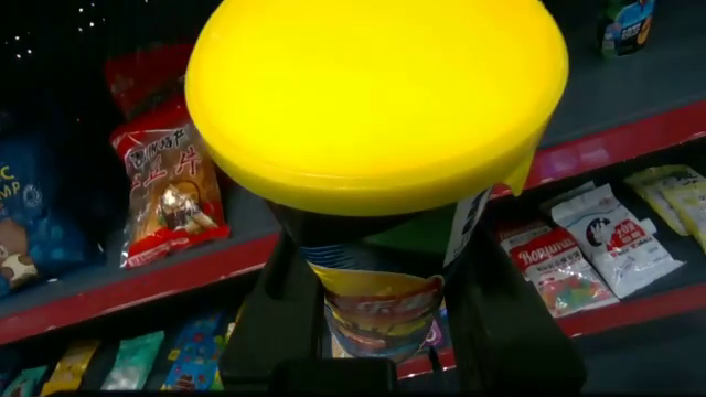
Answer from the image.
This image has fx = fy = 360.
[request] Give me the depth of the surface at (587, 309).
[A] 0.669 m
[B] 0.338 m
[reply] [A]
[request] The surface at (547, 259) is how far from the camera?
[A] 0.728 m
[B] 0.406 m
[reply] [A]
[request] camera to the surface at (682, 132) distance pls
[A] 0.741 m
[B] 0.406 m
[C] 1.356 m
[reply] [B]
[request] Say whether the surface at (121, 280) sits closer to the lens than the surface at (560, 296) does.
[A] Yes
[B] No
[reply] [A]
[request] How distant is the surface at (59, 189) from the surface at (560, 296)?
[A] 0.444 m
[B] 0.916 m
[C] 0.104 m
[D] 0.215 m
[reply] [B]
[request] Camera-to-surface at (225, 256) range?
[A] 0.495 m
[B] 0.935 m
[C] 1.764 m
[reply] [A]
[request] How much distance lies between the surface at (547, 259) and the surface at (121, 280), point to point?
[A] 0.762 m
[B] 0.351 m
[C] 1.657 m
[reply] [A]
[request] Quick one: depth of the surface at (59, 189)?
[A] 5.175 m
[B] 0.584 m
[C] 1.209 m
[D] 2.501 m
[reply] [B]
